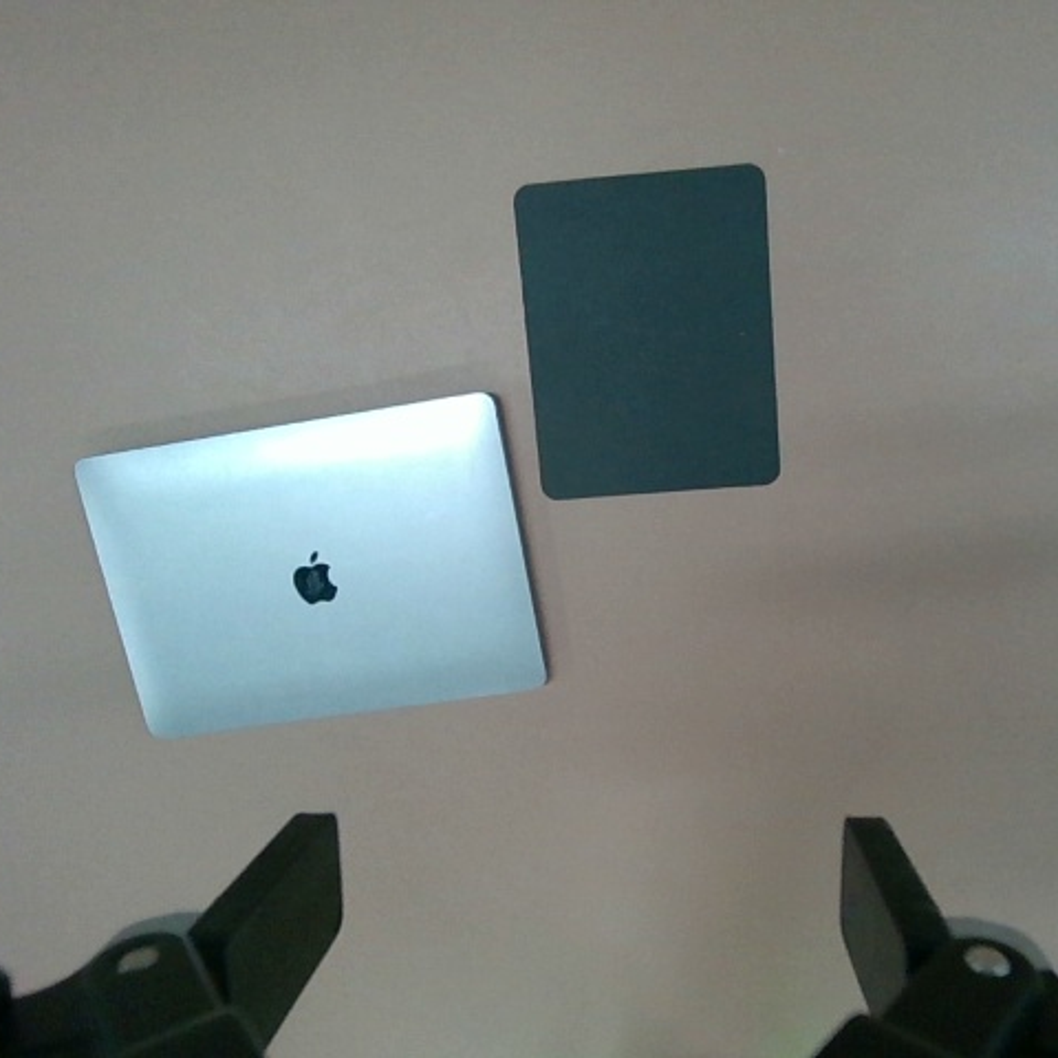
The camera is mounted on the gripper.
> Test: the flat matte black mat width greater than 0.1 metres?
yes
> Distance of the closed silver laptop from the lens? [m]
0.603 metres
